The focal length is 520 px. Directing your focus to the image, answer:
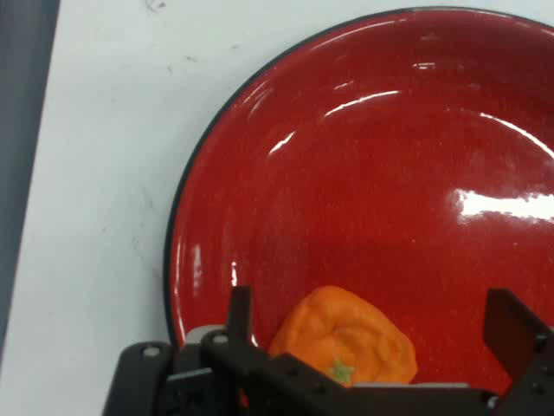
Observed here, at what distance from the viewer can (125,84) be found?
30.3 cm

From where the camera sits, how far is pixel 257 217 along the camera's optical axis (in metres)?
0.267

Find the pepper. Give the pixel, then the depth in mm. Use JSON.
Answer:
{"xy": [345, 342], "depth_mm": 201}

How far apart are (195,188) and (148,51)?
0.365 feet

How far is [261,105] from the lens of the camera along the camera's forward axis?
0.262m

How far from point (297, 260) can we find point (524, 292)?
10.8cm

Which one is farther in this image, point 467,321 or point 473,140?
point 473,140

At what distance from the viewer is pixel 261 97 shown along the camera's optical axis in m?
0.260

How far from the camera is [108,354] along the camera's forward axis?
0.846 ft

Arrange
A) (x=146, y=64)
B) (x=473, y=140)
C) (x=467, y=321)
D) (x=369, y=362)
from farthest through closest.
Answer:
1. (x=146, y=64)
2. (x=473, y=140)
3. (x=467, y=321)
4. (x=369, y=362)

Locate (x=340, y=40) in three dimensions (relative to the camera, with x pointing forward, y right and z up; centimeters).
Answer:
(26.1, 3.1, 8.3)

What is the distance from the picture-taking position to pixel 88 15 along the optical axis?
32.0cm

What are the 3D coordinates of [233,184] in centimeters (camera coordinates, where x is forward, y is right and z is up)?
(26.4, -2.2, 1.2)

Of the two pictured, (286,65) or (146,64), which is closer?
(286,65)

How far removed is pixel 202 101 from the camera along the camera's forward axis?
296 millimetres

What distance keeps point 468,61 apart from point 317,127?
0.083m

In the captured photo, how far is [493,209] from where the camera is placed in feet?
0.862

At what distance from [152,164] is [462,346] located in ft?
0.599
